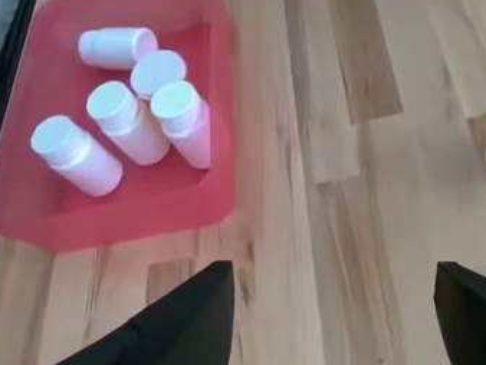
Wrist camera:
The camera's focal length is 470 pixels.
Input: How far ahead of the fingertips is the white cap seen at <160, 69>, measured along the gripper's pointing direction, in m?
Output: 0.285m.
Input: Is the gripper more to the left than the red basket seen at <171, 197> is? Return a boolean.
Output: false
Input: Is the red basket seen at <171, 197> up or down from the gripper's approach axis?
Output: Shift down.
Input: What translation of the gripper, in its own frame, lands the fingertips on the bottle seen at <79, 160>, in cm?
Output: Shift 17.9cm to the left, 4.2cm down and 24.9cm forward.
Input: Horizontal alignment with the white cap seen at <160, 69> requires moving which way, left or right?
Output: For the white cap seen at <160, 69>, it's left.
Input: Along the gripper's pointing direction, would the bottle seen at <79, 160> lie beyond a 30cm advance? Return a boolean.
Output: false
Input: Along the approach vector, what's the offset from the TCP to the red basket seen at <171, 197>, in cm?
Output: Around 19.7cm forward.
